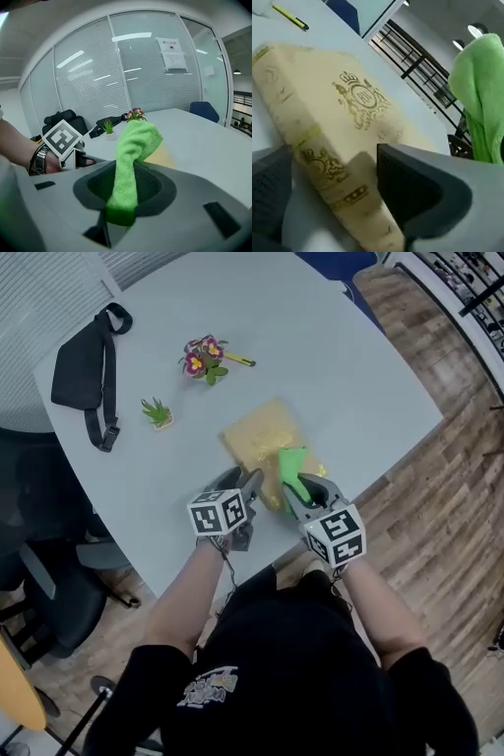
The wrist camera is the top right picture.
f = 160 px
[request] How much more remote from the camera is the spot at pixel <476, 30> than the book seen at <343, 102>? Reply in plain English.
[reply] 109.4 in, approximately.
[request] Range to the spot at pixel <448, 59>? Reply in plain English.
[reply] Somewhere near 142.5 in.
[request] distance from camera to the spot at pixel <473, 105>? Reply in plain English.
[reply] Close to 4.8 in.
